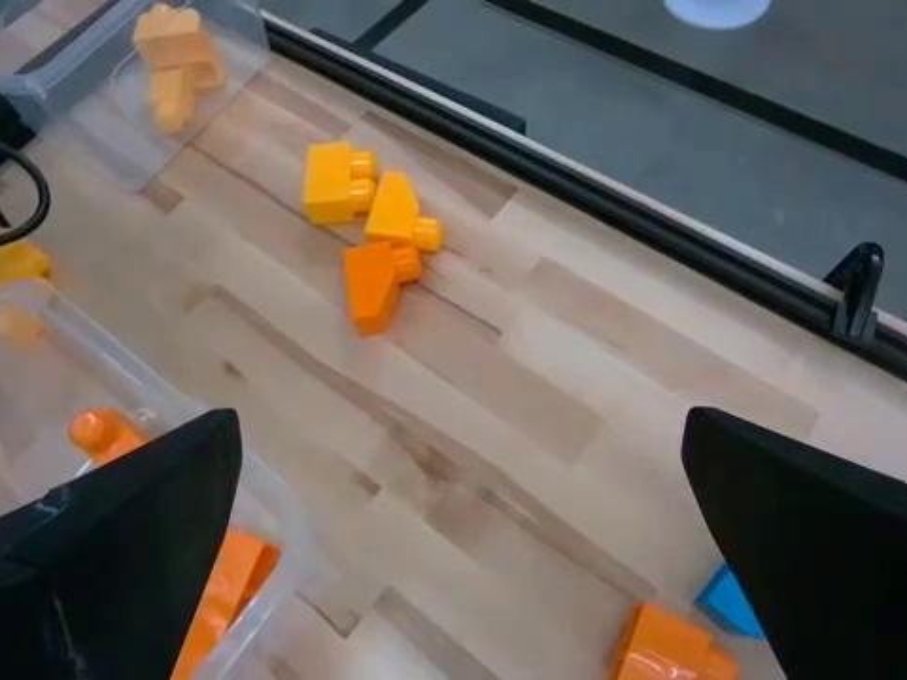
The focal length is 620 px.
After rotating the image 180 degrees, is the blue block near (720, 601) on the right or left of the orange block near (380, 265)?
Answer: Left
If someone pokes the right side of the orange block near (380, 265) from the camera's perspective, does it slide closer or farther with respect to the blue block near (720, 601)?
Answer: Farther
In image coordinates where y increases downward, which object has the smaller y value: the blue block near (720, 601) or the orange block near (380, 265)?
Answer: The orange block
